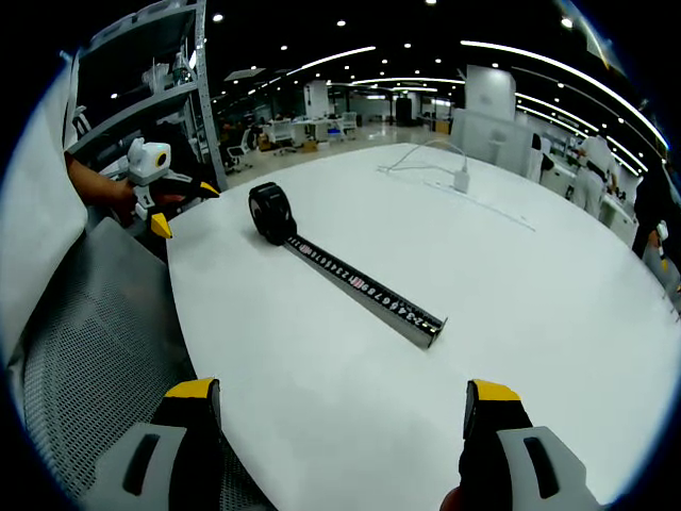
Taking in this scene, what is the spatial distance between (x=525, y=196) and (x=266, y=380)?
70.4cm

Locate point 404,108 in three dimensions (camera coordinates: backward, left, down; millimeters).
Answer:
(-4498, -1589, -4132)

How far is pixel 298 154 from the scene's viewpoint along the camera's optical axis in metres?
3.496

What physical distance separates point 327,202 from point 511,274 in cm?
33.3

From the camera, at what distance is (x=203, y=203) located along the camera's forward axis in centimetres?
53.7

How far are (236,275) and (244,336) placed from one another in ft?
0.328

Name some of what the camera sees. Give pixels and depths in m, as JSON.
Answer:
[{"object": "blade", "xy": [367, 293], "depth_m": 0.229}]

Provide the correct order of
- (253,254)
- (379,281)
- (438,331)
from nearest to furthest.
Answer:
(438,331) < (379,281) < (253,254)

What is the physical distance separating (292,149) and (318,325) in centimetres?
439.1

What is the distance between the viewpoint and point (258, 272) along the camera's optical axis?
0.907 feet

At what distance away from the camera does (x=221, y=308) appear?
0.764 feet

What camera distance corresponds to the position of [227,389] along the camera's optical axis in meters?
0.162

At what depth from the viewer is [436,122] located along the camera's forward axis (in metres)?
4.410

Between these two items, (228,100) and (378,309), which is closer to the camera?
(378,309)

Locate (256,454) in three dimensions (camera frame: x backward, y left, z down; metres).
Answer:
(-0.121, 0.065, 0.141)

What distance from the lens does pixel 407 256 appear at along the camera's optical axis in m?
0.282

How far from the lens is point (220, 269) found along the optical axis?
11.17 inches

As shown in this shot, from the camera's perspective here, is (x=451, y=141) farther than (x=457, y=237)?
Yes
